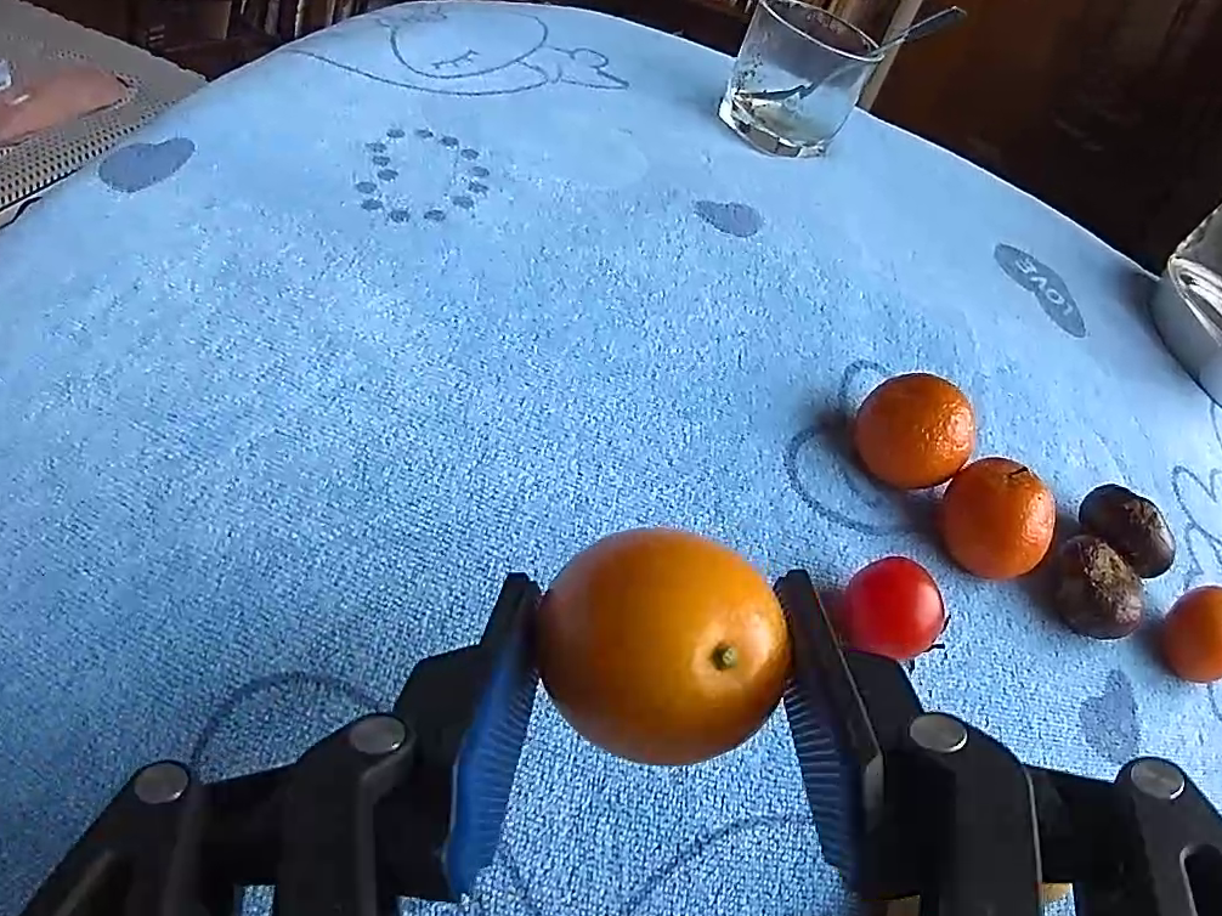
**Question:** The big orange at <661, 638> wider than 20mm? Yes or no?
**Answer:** yes

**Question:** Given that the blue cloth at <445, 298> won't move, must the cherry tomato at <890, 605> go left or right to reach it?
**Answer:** left

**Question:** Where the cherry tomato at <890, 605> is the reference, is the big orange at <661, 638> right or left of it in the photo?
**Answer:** left

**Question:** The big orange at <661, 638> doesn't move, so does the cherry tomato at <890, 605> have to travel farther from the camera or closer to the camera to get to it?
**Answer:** closer

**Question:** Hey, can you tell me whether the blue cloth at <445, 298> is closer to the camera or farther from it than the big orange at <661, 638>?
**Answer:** farther

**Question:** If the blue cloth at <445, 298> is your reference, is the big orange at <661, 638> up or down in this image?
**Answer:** down

